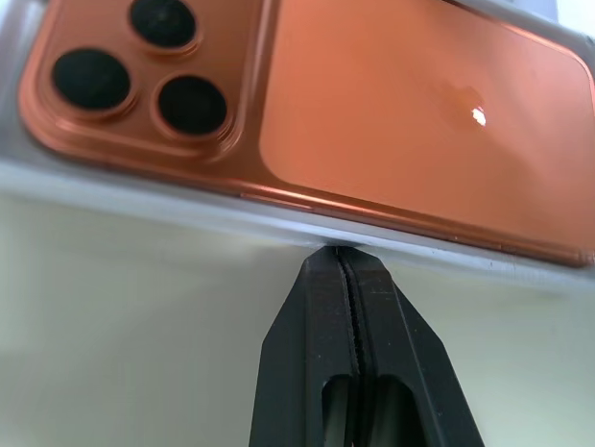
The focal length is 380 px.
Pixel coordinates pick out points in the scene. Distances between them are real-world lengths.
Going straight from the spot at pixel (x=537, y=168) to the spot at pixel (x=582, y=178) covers 2cm.
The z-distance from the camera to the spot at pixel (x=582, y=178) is 11cm.
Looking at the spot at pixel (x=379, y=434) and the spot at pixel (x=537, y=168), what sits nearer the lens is the spot at pixel (x=379, y=434).
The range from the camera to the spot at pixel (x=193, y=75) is 8cm.
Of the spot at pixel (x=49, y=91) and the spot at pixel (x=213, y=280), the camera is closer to the spot at pixel (x=49, y=91).
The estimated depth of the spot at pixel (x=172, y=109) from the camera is 7cm.
